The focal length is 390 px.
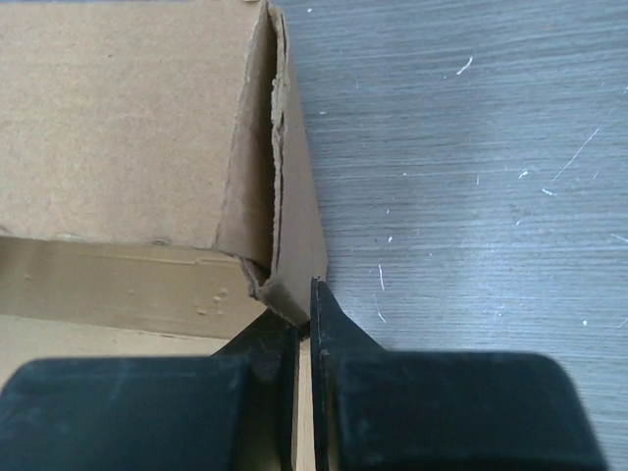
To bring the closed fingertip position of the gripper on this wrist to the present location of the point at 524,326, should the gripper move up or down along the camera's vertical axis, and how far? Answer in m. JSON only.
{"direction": "down", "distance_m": 0.035}

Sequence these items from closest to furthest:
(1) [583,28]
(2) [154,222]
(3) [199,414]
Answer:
(3) [199,414] < (2) [154,222] < (1) [583,28]

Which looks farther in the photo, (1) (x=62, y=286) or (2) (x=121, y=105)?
(1) (x=62, y=286)

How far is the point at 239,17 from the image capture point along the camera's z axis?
8.2 centimetres

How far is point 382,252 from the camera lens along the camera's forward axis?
0.246 m

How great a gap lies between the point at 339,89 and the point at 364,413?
23.3 cm

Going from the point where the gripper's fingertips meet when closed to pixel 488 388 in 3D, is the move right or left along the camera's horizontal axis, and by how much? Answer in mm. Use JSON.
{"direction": "right", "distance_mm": 17}

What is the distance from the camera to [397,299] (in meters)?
0.247

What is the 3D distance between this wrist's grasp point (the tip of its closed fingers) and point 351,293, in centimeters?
10.9

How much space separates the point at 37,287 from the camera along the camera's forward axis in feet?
0.836

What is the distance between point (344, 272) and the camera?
252 mm

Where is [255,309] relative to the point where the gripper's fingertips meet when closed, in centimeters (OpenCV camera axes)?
(-3.2, 2.7, 9.8)

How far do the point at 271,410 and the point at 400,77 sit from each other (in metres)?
0.223

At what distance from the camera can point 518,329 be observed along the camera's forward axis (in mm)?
235

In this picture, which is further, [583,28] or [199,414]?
[583,28]

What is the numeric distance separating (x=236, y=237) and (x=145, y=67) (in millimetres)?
42

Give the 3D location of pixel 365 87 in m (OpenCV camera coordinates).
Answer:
(0.035, -0.095, 0.239)

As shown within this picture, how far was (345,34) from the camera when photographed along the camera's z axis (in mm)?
238

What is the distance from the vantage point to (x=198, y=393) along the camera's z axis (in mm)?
36

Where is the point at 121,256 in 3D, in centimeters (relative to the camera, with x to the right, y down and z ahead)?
(-12.6, 1.1, 25.7)

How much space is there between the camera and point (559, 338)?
231mm

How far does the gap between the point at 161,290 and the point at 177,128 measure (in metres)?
0.194

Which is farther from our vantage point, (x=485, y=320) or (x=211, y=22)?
(x=485, y=320)

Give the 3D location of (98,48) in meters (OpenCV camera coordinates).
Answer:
(-0.047, -0.042, 0.084)

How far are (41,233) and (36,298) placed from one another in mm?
223

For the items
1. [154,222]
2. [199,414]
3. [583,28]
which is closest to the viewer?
[199,414]

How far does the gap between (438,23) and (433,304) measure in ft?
0.561
